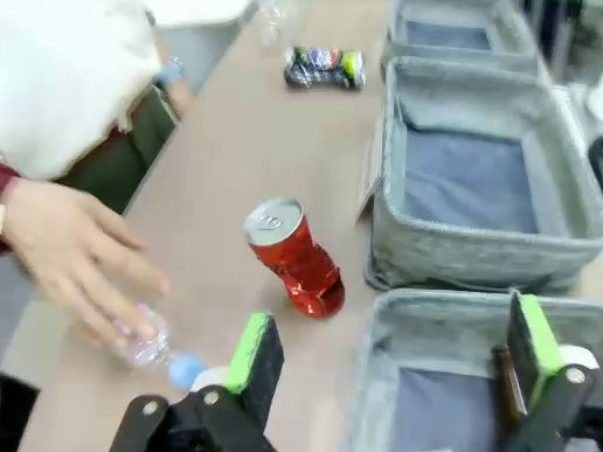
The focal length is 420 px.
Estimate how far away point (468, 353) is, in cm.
34.9
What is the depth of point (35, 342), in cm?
134.1
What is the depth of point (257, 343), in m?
0.127
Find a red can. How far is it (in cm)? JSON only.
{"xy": [295, 257], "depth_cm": 33.3}
